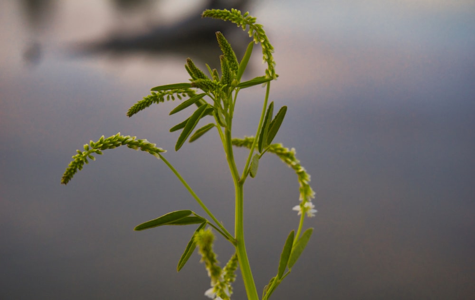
Prompt: If you measured straight from the flower bud cluster at <252, 33> to the pointed leaflet at <164, 220> with a ruler, what would you get? (Unit: cm)
Response: 7.1

Prompt: I'd like to know the width of the flower bud cluster at <252, 33>. (Unit: cm)
Response: 0.5

Prompt: The length of the pointed leaflet at <164, 220> is what? (Unit: cm)
Response: 2.0

Prompt: Estimate the physical length of the green stem at <257, 133> from the picture. (Unit: cm)
Response: 3.6

